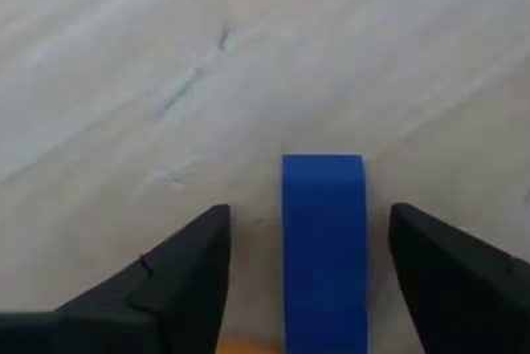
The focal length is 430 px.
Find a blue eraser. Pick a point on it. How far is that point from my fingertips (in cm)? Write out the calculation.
Where the fingertips would meet: pixel (313, 226), depth ≈ 11.0 cm
Blue eraser: pixel (325, 207), depth ≈ 10.4 cm
Ahead = object depth - fingertip depth = 10.4 - 11.0 = -0.6 cm
Right of the fingertips ≈ 0.2 cm
Down from the fingertips ≈ -0.5 cm
Straight-line distance = √(ahead² + right² + down²) = √((-0.6)² + 0.2² + (-0.5)²) = 0.8 cm
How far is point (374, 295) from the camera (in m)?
0.11
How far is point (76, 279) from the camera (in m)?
0.12
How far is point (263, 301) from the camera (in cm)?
11.4
